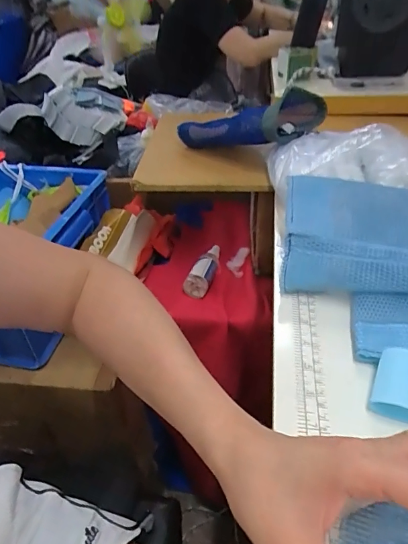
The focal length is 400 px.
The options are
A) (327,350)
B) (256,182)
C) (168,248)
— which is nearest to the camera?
(327,350)

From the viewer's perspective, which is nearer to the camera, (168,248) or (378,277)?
(378,277)

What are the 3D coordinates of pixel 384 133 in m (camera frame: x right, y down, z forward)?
(0.209, -0.160, 0.467)

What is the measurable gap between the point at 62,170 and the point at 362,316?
2.066 feet

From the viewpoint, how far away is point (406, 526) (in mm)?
222

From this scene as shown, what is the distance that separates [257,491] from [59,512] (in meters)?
0.290

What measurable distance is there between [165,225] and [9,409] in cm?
41.9

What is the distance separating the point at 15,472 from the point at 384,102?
0.865 meters

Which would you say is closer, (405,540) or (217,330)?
(405,540)

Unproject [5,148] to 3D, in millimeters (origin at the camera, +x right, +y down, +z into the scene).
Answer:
(-516, -322, 1047)

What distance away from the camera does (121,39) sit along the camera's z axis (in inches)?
91.30

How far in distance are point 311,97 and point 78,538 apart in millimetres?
610

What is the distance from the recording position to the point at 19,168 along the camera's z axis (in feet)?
2.541

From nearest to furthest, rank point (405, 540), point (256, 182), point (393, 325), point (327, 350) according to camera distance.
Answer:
point (405, 540), point (393, 325), point (327, 350), point (256, 182)

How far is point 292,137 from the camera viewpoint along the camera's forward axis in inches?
21.86

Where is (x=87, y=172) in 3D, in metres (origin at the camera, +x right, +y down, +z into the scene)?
(-0.220, -0.187, 0.759)

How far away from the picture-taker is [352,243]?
0.372 m

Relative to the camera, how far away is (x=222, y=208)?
82.5 centimetres

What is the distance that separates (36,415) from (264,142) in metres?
0.587

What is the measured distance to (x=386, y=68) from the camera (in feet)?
3.109

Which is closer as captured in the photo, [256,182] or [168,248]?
[256,182]

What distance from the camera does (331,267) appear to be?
0.371 m

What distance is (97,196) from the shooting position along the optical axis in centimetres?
74.1
